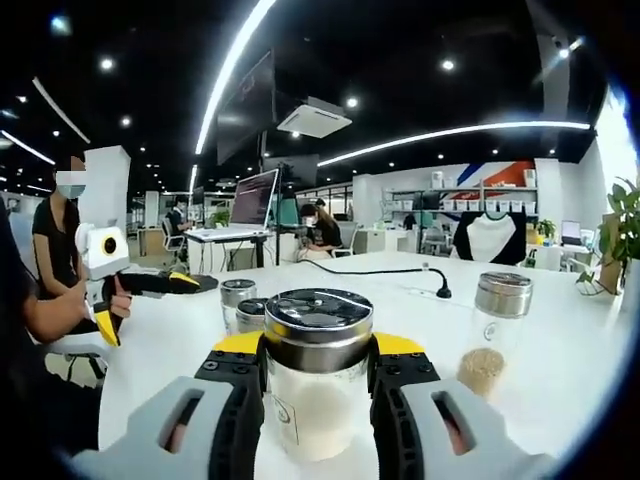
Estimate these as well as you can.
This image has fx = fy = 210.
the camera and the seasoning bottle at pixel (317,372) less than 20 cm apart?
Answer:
yes
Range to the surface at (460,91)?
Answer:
203 cm
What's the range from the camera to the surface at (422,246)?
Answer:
401 cm
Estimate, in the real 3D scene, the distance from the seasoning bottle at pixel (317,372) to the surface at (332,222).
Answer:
238 cm
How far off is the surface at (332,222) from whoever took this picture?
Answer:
244 cm
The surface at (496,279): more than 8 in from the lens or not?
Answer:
no
